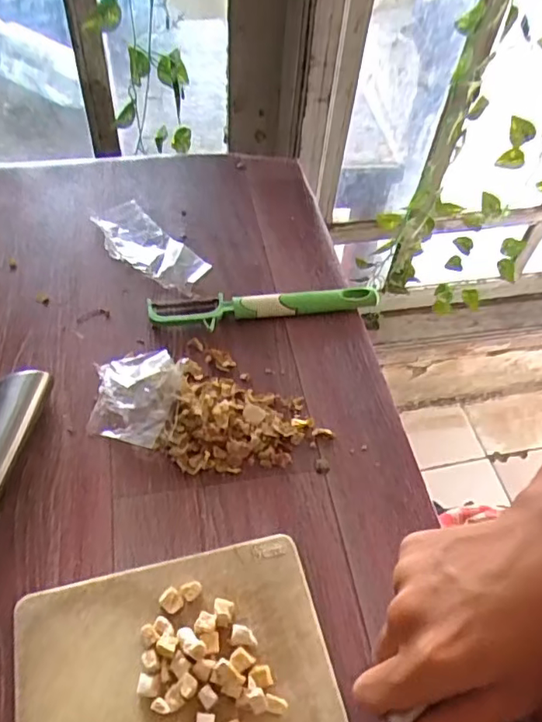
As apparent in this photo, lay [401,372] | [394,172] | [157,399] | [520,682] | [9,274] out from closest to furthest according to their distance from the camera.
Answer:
[520,682] < [157,399] < [9,274] < [394,172] < [401,372]

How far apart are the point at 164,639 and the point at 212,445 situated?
0.379 feet

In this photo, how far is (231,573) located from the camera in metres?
0.308

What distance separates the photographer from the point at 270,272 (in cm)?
46.4

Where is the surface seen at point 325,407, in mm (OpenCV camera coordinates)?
(37, 32, 383)

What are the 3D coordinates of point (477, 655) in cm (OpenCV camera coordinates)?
(8.6, 12.3, 23.6)

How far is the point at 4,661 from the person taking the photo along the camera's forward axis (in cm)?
28.2

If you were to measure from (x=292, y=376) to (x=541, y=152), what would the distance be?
61.9cm

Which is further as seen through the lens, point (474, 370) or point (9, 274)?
point (474, 370)

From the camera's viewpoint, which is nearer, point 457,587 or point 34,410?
point 457,587

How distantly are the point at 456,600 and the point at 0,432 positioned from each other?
261 mm

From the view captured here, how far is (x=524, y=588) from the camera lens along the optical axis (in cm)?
24.5

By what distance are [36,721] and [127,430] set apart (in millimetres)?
156

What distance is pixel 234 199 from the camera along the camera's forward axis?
51.1 cm

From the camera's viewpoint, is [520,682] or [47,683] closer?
[520,682]

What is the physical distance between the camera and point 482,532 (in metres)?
0.273

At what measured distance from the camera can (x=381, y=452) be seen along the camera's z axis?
0.363 m

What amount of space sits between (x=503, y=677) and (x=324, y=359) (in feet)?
0.742

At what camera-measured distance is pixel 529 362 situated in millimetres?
1243

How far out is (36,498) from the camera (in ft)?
1.094

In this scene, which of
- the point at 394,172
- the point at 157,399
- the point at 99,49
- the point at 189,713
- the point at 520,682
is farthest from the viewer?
the point at 394,172

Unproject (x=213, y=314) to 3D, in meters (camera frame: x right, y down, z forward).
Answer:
(-0.042, -0.034, 0.412)

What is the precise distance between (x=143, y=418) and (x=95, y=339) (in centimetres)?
8.1
